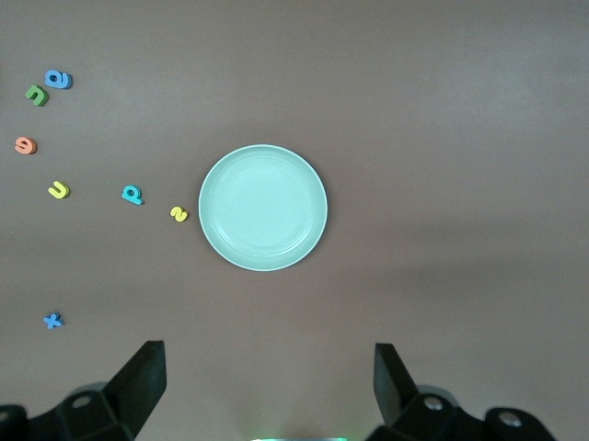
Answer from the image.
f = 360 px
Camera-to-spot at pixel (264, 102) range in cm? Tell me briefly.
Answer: Looks like 54.0 cm.
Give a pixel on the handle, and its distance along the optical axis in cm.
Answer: I'd need a view that shows the handle, and this one doesn't.
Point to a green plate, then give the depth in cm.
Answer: (264, 208), 56.7 cm
